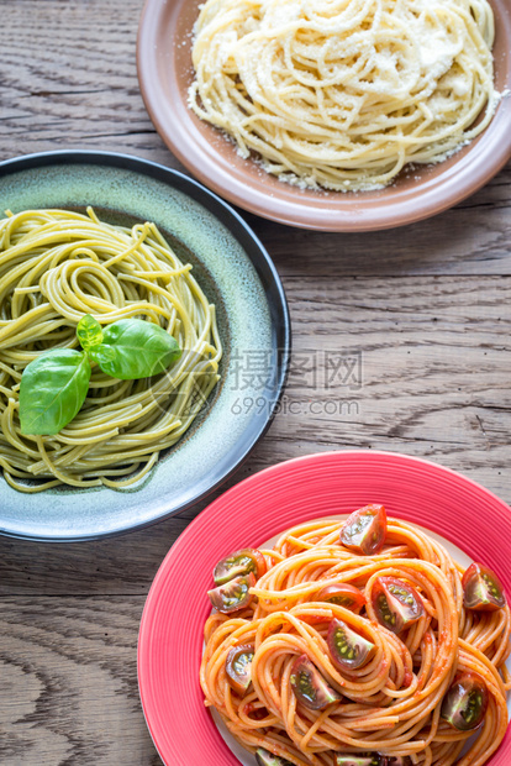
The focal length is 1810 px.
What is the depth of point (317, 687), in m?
1.09
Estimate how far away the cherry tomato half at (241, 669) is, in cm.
111.0
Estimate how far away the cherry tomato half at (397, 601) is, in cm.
109.8
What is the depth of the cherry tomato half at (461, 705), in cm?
109.0
